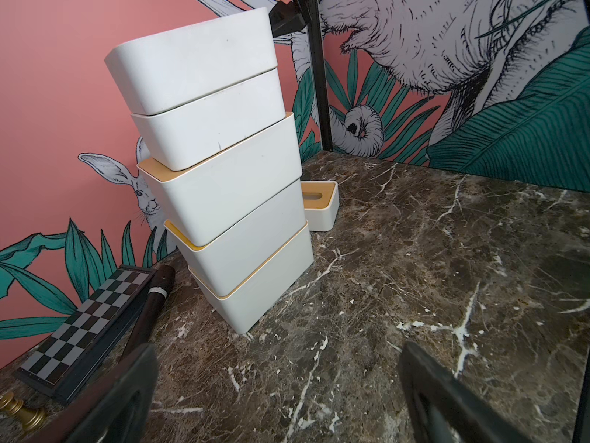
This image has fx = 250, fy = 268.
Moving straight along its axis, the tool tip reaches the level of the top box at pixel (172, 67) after 22 centimetres.
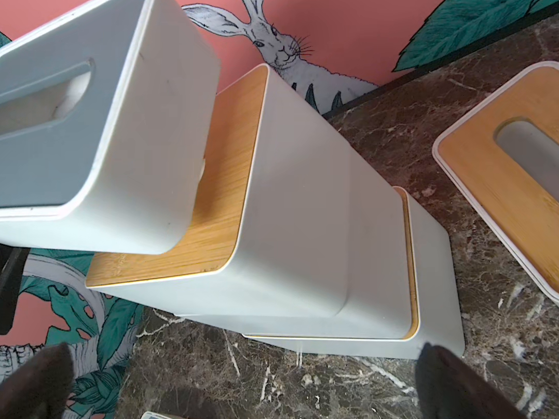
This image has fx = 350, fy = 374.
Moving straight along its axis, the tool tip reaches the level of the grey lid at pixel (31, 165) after 8 centimetres.
